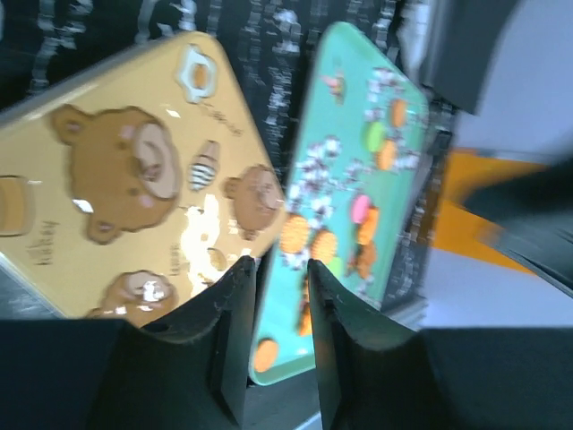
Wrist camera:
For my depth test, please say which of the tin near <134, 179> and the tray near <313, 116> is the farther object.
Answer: The tray
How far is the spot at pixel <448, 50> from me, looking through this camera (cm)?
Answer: 59.0 cm
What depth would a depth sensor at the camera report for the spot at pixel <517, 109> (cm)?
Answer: 75.8 cm
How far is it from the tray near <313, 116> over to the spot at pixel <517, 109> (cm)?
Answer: 59.9 cm
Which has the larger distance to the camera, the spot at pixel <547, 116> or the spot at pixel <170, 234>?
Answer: The spot at pixel <547, 116>
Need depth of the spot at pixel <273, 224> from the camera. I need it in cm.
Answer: 31.9 cm
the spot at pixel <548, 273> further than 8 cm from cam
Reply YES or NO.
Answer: YES
